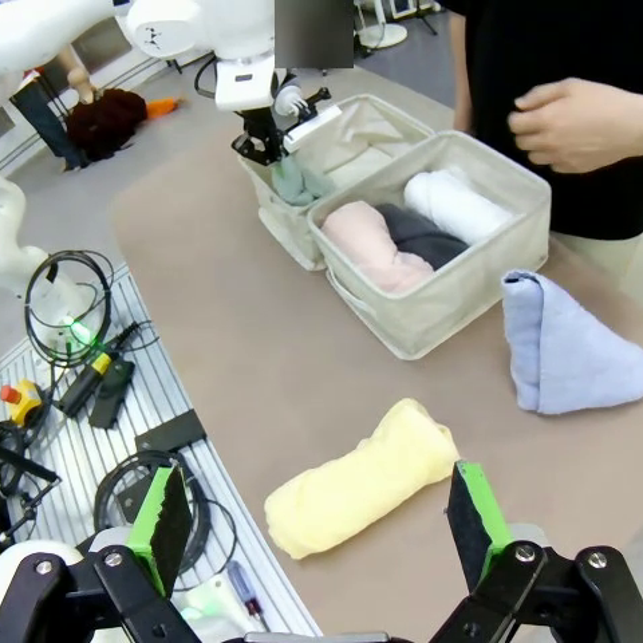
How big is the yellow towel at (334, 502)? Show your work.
Real span ≈ 22.9 cm
Edges: (276, 544), (442, 426)
Span in the image = sqrt((442 - 276)^2 + (544 - 426)^2) = 204 px
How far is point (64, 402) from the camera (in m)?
0.912
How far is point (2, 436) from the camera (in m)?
0.916
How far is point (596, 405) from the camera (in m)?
0.521
